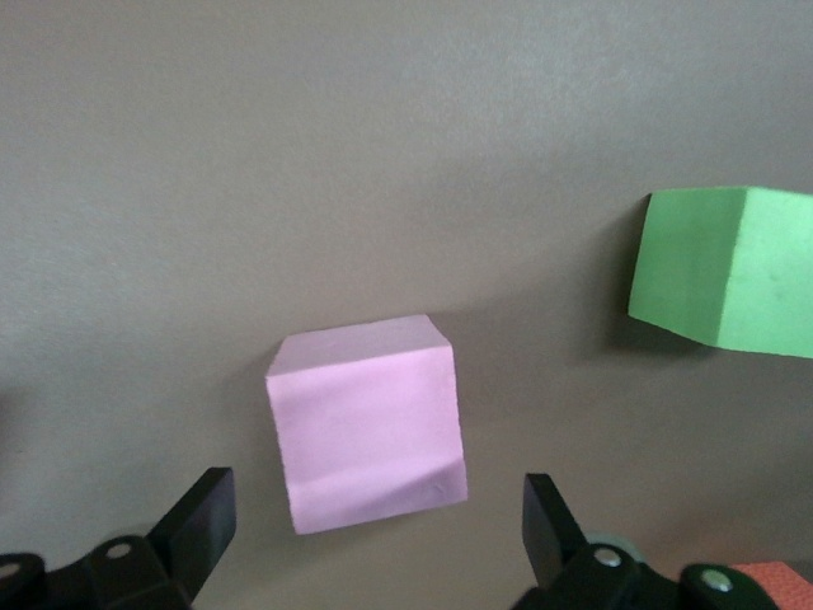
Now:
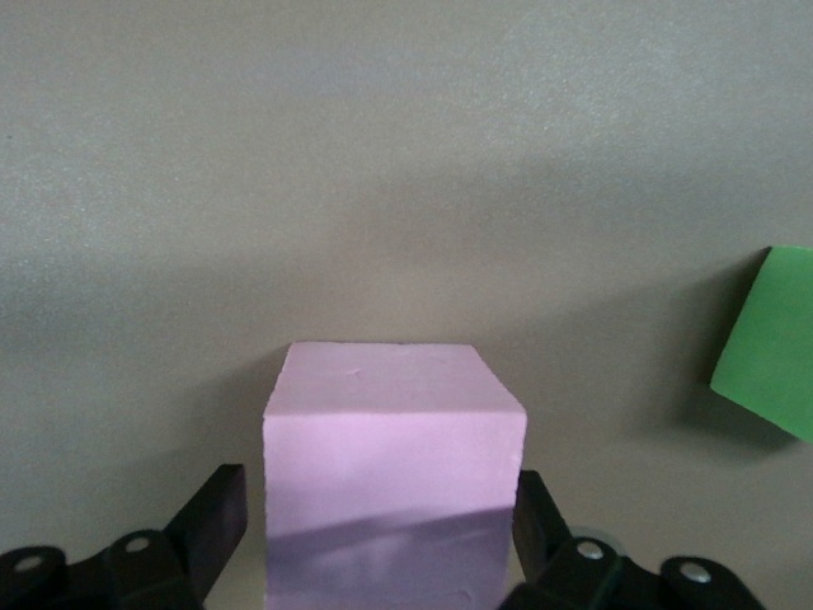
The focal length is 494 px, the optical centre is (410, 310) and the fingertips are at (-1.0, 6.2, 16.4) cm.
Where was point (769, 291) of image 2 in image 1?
[654, 227]
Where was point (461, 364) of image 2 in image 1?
[413, 326]
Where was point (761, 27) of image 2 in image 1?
[600, 28]
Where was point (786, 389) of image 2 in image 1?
[673, 301]
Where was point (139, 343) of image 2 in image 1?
[171, 357]
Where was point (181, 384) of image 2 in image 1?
[209, 383]
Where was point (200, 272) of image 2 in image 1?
[208, 294]
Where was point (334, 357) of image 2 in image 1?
[318, 338]
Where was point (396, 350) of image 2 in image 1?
[366, 326]
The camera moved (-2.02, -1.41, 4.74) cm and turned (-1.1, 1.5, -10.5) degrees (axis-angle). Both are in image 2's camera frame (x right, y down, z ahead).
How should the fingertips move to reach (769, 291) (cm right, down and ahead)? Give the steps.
Match in image 1: (654, 227)
Lens distortion: small
Corrected for the turn = (654, 227) rotated by (1.1, -1.5, 10.5) degrees = (650, 263)
Parallax in x = 650 - 769 = -119 px
Pixels from centre = 650 - 410 = 240 px
Depth = (focal length × move right - pixels from centre × move ahead) / parallax = (494 × (-2.02) - 240 × 4.74) / (-119) = (-997.88 - 1137.6) / (-119) = -2135.48 / (-119) = 17.9 cm
Right of the camera = (x - centre x) × depth / focal length = (769 - 410) × 17.9 / 494 = 13.0 cm
Down from the camera = (y - centre y) × depth / focal length = (291 - 310) × 17.9 / 494 = -0.7 cm
From the fingertips = (right, down, depth) - fingertips = (13.0, -0.7, 17.9) - (-1.0, 6.2, 16.4) = (14.0, -6.9, 1.5) cm
Between the fingers? no
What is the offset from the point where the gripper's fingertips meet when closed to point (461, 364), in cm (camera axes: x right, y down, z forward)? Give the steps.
Match in image 1: (413, 326)
Lens distortion: small
Corrected for the turn = (413, 326) rotated by (1.1, -1.5, 10.5) degrees = (398, 316)
Parallax in x = 398 - 461 = -63 px
Pixels from centre = 398 - 410 = -12 px
Depth = (focal length × move right - pixels from centre × move ahead) / parallax = (494 × (-2.02) - (-12) × 4.74) / (-63) = (-997.88 - (-56.88)) / (-63) = -941 / (-63) = 14.9 cm
Right of the camera = (x - centre x) × depth / focal length = (461 - 410) × 14.9 / 494 = 1.5 cm
Down from the camera = (y - centre y) × depth / focal length = (364 - 310) × 14.9 / 494 = 1.6 cm
From the fingertips = (right, down, depth) - fingertips = (1.5, 1.6, 14.9) - (-1.0, 6.2, 16.4) = (2.5, -4.6, -1.5) cm
Between the fingers? no
